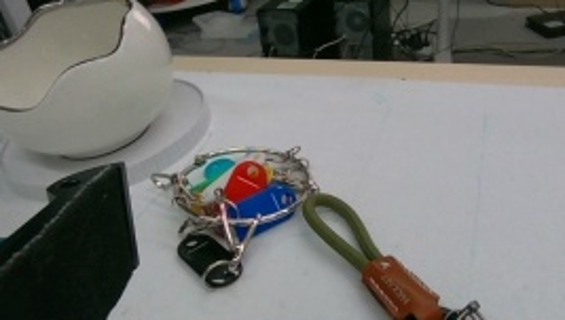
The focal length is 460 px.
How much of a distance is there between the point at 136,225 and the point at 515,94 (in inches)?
11.58

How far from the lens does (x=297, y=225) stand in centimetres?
27.0

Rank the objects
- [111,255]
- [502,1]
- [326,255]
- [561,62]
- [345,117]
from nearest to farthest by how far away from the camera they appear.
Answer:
1. [111,255]
2. [326,255]
3. [345,117]
4. [561,62]
5. [502,1]

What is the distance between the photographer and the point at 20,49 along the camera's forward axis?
0.368 metres

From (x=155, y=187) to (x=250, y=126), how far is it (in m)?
0.093

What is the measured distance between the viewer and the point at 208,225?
0.858 feet

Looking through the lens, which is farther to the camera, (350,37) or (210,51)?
(210,51)

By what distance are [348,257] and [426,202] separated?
0.066m

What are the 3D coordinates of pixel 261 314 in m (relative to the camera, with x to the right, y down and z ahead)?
(-0.010, 0.075, 0.223)

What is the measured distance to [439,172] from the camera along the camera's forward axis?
0.288 metres

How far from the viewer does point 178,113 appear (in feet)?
1.252

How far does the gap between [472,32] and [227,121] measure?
1985mm

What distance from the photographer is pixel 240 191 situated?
271 mm

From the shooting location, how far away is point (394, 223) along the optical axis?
0.845ft

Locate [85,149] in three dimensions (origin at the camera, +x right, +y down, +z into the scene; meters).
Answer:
(-0.136, -0.007, 0.323)

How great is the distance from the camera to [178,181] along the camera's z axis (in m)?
0.293

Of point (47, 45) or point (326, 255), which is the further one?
point (47, 45)

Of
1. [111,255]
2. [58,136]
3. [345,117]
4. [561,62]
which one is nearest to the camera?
[111,255]

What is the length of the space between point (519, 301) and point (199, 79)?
360mm

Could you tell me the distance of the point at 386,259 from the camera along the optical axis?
223 millimetres

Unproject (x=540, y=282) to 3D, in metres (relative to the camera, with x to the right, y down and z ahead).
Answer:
(0.121, 0.058, 0.210)

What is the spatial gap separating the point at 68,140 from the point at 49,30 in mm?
119

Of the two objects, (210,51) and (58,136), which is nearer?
(58,136)
